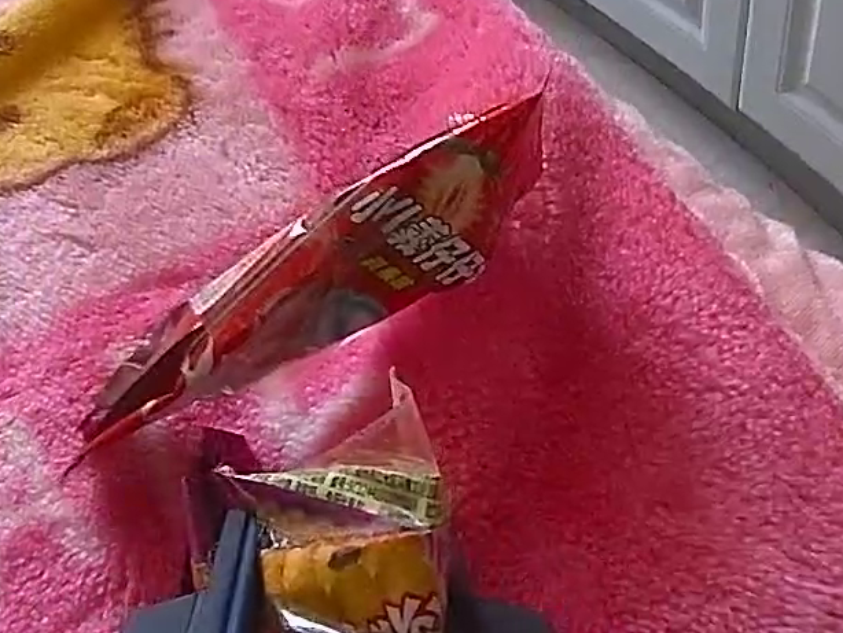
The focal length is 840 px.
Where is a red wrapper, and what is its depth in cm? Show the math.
Location: (401, 232)
Edges: (81, 427), (539, 157)
Size in pixels = √((539 − 81)² + (427 − 157)²) = 532 px
True size ≈ 10.1 cm
Depth = focal length × true size / size in pixels = 840 × 10.1 / 532 = 15.9 cm
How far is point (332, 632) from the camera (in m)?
0.097
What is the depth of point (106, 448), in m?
0.168
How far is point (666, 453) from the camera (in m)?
0.140
